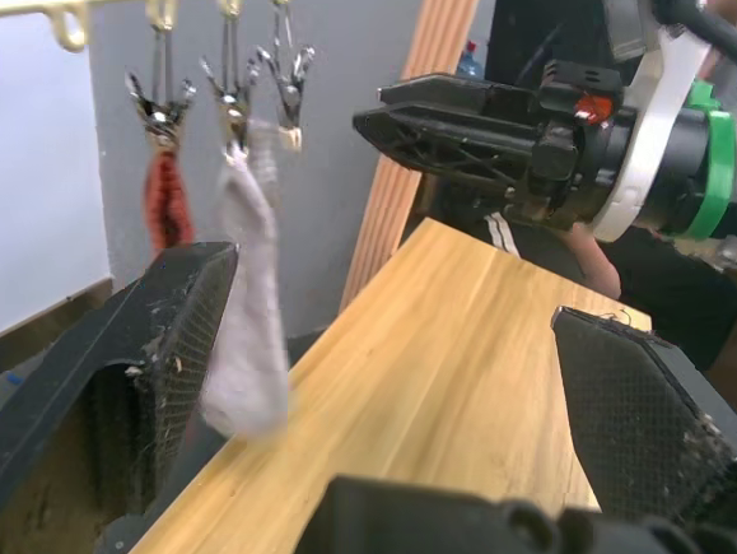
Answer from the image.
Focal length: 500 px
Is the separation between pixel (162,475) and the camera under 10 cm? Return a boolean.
true
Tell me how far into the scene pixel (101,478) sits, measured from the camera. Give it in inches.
about 2.6 in
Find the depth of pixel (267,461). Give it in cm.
about 33.2 cm
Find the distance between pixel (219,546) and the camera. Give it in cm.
about 28.0 cm
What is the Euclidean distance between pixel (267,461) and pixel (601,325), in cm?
about 28.5 cm
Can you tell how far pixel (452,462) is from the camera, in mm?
about 345 mm
